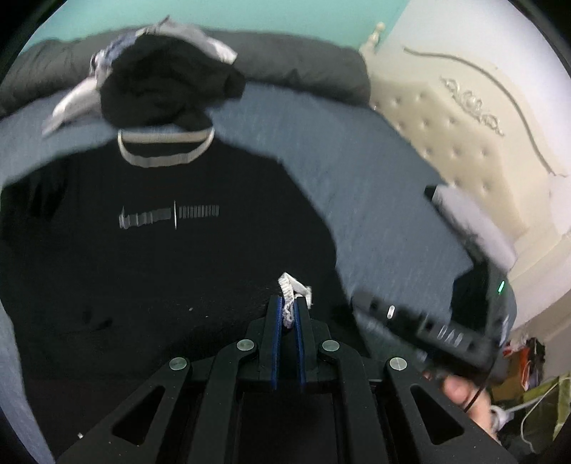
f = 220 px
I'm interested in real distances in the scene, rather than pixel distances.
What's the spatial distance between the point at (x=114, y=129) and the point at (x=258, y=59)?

57.6 centimetres

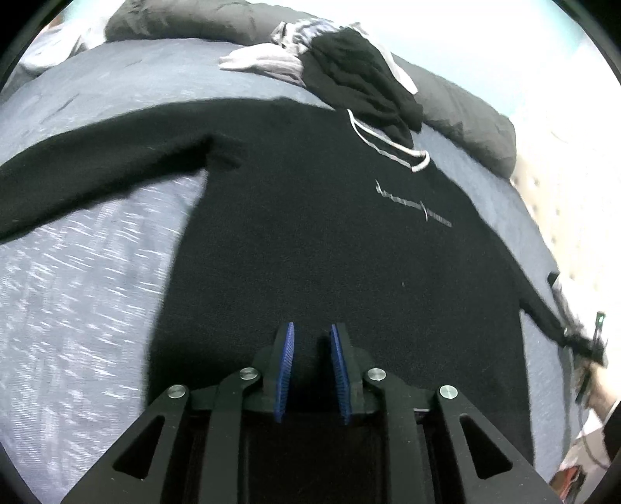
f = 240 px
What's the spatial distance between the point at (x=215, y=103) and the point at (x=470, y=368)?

35.4 centimetres

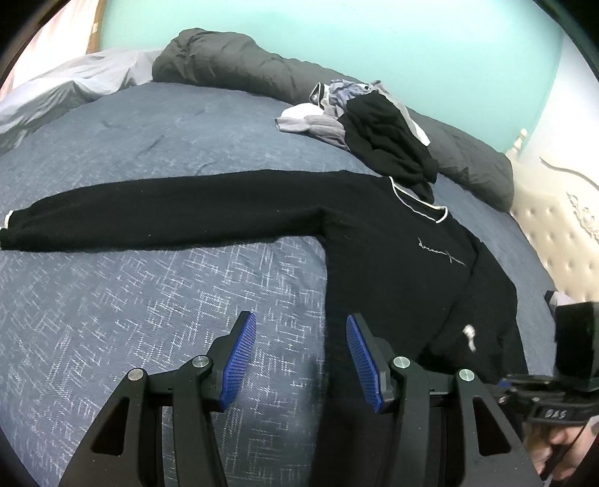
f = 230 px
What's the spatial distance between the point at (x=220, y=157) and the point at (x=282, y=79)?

54.6 centimetres

